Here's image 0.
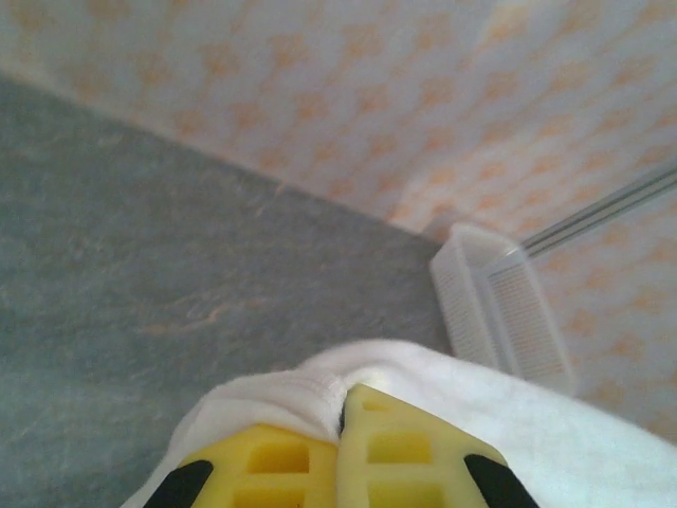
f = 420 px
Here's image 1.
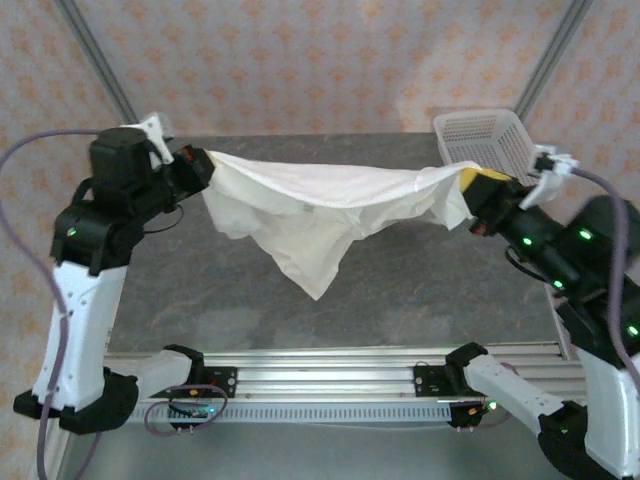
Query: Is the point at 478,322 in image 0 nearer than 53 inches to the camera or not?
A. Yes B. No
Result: A.
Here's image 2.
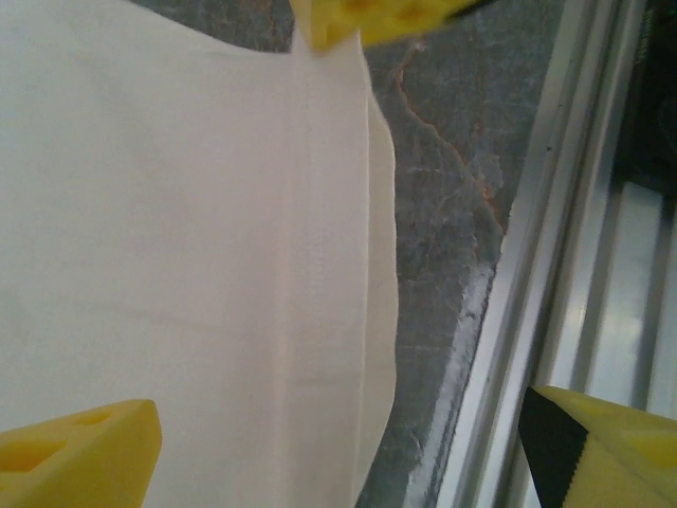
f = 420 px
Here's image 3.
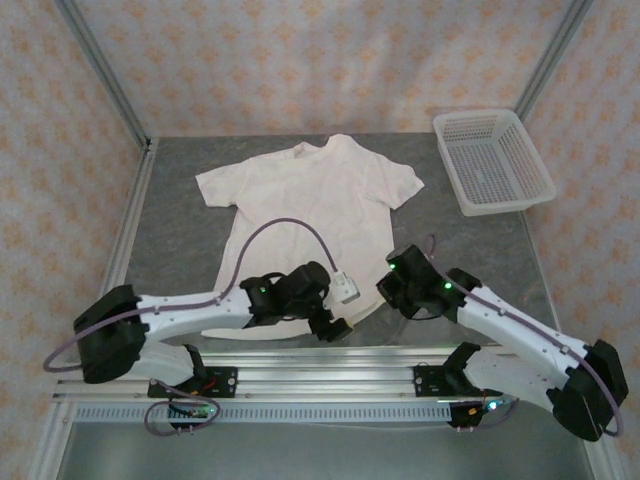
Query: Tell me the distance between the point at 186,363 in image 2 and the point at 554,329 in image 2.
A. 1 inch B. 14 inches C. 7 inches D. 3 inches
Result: C.
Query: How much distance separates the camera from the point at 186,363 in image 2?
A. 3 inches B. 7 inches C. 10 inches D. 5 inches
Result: B.
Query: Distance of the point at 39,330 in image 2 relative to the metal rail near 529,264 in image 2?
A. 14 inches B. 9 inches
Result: B.
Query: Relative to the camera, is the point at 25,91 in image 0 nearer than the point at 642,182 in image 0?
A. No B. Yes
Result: B.
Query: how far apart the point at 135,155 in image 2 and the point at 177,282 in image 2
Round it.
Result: 3 inches
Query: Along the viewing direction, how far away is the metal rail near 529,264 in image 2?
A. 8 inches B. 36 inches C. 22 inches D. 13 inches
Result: A.
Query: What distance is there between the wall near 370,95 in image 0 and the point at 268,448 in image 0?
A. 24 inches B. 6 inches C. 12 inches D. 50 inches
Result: A.
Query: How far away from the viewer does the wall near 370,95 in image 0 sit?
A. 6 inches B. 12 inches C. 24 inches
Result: C.
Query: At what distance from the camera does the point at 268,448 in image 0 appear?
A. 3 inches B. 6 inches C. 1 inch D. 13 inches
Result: A.
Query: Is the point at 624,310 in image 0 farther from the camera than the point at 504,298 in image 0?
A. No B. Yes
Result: A.
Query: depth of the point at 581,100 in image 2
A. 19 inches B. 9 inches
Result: B.
